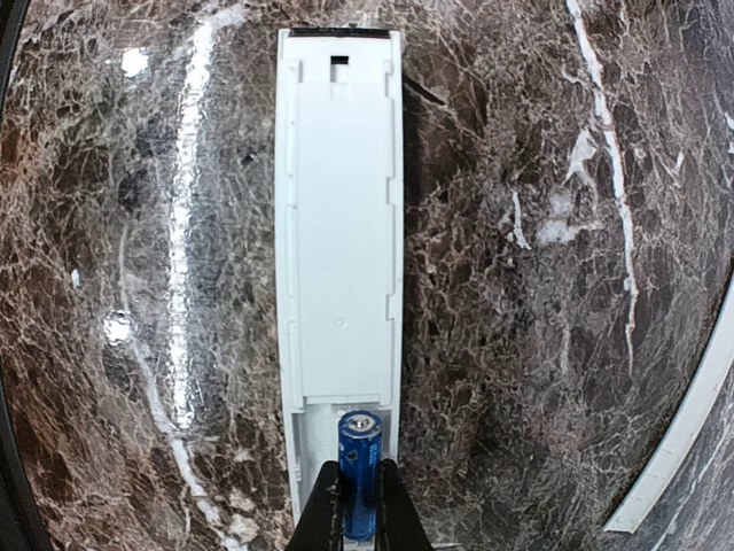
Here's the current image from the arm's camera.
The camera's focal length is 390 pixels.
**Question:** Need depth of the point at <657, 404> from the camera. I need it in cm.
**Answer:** 13.1 cm

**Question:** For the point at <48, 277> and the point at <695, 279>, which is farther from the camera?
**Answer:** the point at <695, 279>

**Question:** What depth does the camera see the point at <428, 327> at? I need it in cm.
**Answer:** 11.5 cm

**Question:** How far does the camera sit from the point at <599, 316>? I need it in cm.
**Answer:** 12.1 cm

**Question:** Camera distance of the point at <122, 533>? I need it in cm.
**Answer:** 11.6 cm

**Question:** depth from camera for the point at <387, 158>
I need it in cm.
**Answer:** 8.4 cm

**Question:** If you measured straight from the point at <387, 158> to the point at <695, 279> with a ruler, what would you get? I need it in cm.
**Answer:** 14.7 cm

